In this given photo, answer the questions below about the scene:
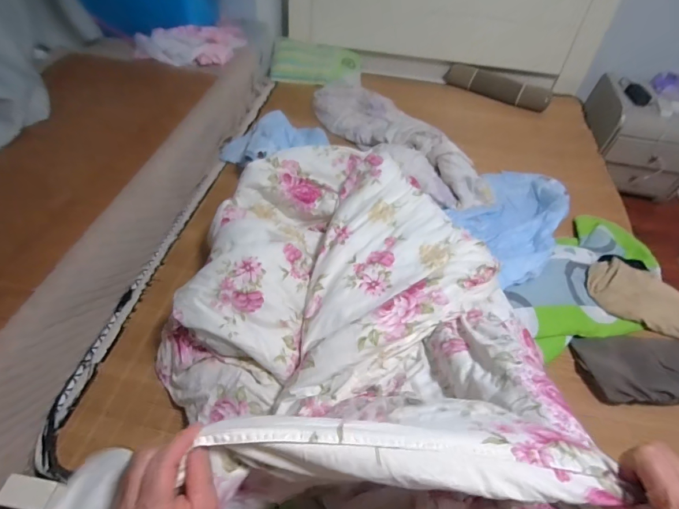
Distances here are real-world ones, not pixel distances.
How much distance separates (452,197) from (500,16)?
1.102 metres

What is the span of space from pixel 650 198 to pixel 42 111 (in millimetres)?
2463

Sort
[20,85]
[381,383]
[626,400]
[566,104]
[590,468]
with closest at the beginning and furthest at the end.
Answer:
[590,468] < [381,383] < [626,400] < [20,85] < [566,104]

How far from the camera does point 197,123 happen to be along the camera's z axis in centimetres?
116.4

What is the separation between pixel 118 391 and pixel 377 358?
619 mm

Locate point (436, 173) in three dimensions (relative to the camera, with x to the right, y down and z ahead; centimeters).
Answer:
(33.7, -28.1, 125.1)

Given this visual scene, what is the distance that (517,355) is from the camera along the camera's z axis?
53.8 cm

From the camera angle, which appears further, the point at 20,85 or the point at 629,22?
the point at 629,22

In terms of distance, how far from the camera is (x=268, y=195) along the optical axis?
39.55 inches

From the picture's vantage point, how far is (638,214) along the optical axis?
1.763 m

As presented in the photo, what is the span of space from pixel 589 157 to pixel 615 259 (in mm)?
584

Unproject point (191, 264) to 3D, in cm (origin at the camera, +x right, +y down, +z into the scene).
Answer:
(-43.1, 2.9, 105.0)

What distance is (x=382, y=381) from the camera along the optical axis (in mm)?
681

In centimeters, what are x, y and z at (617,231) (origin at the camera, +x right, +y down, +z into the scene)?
(89.2, -7.3, 115.8)

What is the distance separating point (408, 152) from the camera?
123.0cm

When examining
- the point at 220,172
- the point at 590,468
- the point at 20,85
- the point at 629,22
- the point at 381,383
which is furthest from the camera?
the point at 629,22

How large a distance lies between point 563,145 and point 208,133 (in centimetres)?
140.3

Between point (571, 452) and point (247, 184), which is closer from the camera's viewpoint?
point (571, 452)

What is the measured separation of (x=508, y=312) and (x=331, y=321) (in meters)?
0.409

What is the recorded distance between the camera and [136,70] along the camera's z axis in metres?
1.224

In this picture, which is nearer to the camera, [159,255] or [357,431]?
[357,431]

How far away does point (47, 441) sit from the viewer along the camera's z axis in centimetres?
76.2

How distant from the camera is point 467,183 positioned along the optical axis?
1230mm
